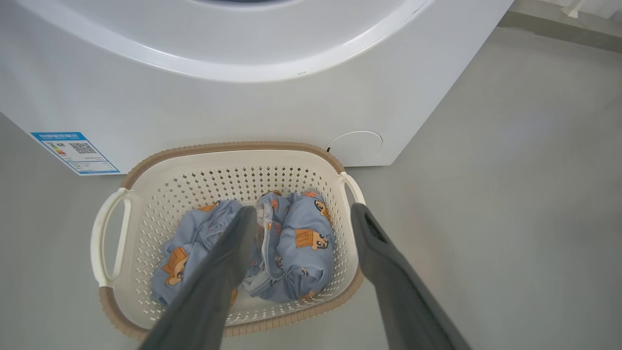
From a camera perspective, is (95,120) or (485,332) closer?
(95,120)

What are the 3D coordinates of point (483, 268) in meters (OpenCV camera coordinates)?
(0.310, 0.177, 0.425)

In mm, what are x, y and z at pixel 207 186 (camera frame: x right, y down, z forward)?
(-166, 26, 380)

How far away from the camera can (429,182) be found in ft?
1.683

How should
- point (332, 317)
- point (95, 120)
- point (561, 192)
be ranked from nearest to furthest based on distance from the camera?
point (95, 120), point (332, 317), point (561, 192)

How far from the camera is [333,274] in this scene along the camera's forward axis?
316mm

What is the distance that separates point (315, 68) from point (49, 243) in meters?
0.478

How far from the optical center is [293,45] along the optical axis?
26.4cm

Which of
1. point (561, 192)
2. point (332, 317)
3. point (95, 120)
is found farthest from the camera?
point (561, 192)

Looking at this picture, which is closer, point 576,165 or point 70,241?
point 70,241

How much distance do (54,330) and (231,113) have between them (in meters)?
0.379

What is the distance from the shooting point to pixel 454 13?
0.235 m

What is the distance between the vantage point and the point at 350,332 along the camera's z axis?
344 millimetres

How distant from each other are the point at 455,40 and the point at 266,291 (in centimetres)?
39.1

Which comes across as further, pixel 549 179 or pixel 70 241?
pixel 549 179

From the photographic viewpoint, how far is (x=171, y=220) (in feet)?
1.149

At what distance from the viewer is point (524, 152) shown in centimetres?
61.4

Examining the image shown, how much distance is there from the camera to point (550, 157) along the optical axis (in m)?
0.619

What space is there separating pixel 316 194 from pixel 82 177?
1.374 feet

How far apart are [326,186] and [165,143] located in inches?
9.68

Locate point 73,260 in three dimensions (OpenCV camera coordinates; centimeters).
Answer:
(-36.0, 13.5, 34.3)

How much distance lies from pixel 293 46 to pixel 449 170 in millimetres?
454

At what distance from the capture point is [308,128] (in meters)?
0.362
